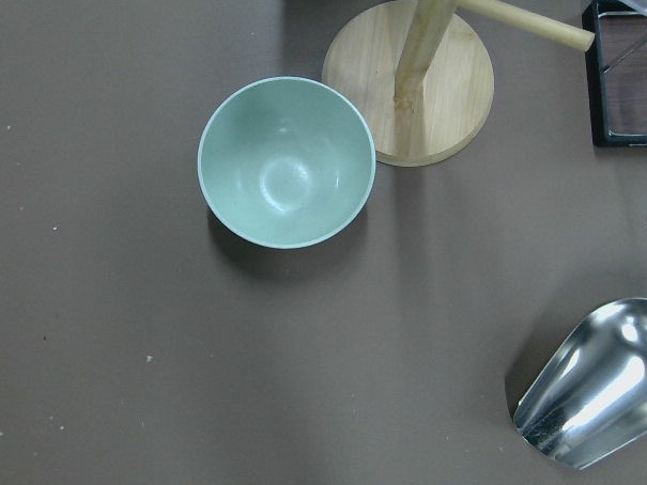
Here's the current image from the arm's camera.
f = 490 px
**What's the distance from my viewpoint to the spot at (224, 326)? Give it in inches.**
16.2 inches.

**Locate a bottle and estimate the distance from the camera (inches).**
This photo doesn't show any bottle.

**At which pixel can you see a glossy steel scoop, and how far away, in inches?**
(595, 384), 15.4 inches

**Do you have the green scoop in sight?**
No.

